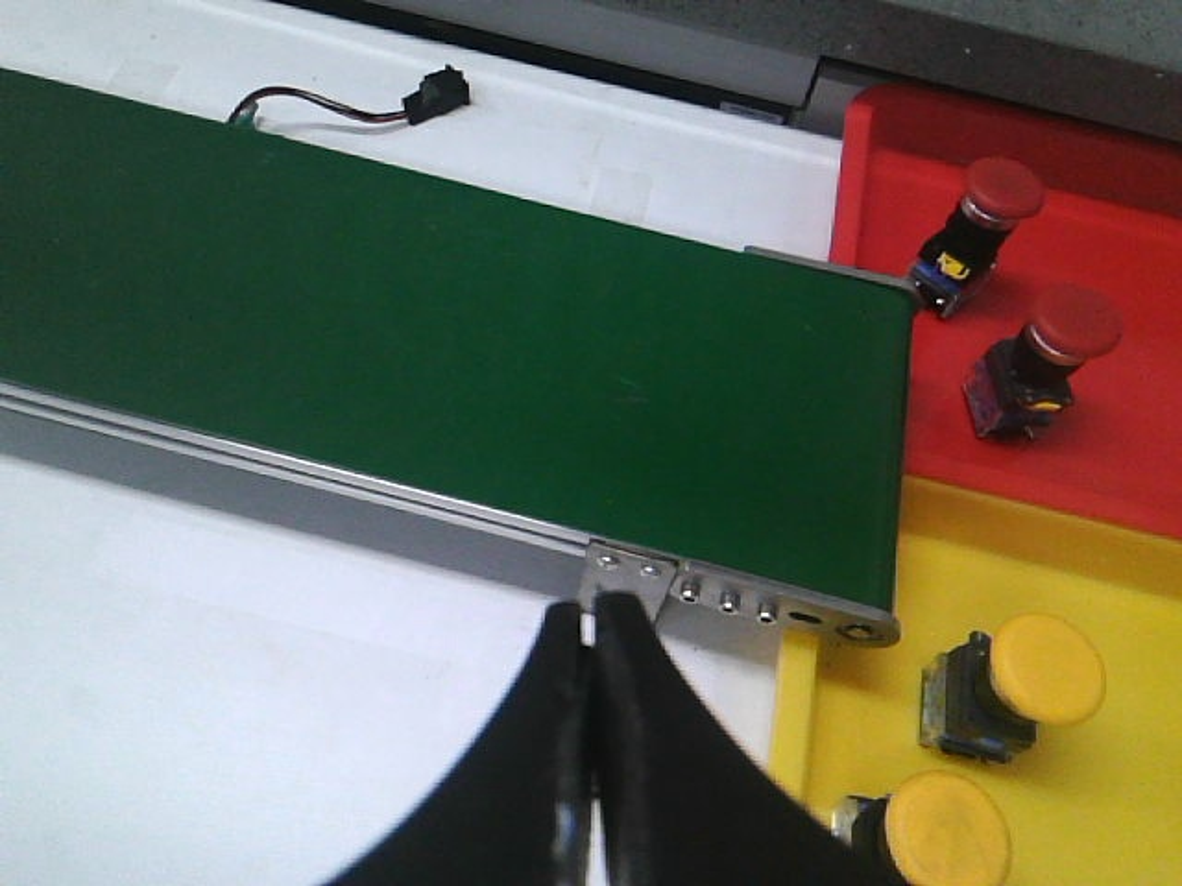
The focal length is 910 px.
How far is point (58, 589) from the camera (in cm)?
36.7
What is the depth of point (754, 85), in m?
0.544
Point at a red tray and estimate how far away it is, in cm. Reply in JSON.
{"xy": [1105, 231], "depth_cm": 52.3}
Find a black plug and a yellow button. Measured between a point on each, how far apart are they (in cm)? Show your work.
Black plug: at (440, 93), depth ≈ 51.8 cm
Yellow button: at (1044, 665), depth ≈ 30.6 cm
Offset in the image plane ≈ 35.6 cm
Depth offset = 51.8 − 30.6 = 21.2 cm
Straight-line distance = √(offset in the image plane² + depth offset²) = √(35.6² + 21.2²) = 41.4 cm
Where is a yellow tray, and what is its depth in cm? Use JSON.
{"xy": [1090, 802], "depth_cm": 35.8}
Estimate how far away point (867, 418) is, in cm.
36.1
